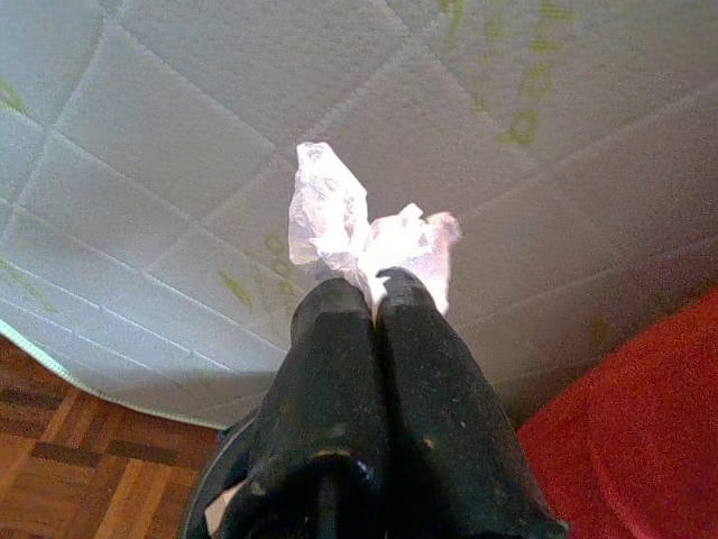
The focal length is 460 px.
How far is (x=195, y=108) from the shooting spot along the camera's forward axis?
0.223 metres

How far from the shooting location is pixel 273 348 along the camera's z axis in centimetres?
44.4

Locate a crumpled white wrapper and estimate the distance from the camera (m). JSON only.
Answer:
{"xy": [359, 230], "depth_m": 0.098}

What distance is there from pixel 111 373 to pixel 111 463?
231 mm

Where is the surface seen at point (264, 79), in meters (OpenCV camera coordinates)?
(-0.041, -0.086, 0.203)

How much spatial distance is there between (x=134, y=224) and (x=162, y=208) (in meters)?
0.036

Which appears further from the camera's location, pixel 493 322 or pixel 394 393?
pixel 493 322

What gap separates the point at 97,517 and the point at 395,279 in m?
0.842

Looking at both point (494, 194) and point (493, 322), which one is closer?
point (494, 194)

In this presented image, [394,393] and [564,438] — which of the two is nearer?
[394,393]

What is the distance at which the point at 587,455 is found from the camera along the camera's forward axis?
0.862 feet

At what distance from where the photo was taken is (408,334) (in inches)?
2.69

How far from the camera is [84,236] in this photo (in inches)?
13.29

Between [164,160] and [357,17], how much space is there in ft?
0.462

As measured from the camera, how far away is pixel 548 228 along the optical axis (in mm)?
242

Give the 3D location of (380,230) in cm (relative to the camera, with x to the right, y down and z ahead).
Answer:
(0.6, -0.9, 10.2)

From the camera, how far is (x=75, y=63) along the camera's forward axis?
213mm

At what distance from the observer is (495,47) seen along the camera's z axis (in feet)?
0.574
